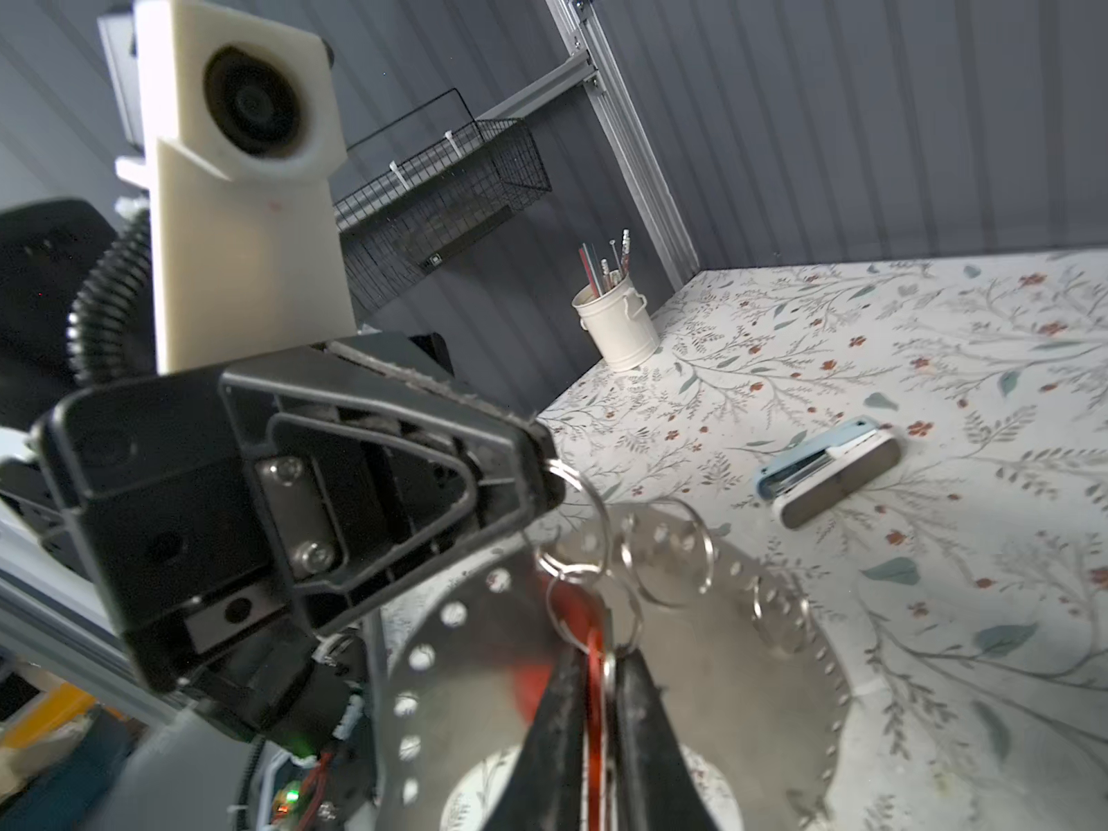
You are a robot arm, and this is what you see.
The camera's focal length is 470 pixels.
[request] What's the range from the camera to the pale blue stapler at pixel (827, 471) in metres? Round it. Leave out the unit.
[reply] 0.35
[request] length the pale blue stapler at pixel (827, 471) please
In metres, please. Round it. Leave out the unit.
[reply] 0.10
